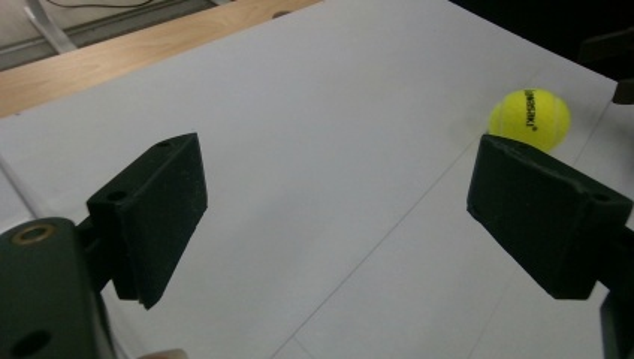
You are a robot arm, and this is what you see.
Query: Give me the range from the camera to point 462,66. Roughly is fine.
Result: Around 0.43 meters.
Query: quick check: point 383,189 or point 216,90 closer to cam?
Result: Point 383,189.
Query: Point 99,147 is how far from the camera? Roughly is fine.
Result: Around 0.27 meters.
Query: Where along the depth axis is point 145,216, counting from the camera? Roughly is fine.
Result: Around 0.07 meters.
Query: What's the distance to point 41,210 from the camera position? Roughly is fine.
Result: Around 0.22 meters.
